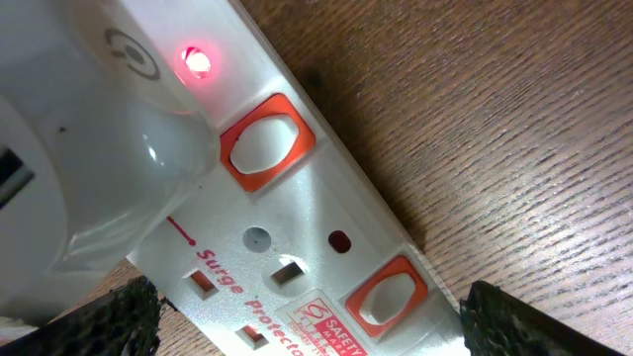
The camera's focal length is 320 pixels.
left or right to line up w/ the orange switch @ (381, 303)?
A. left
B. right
B

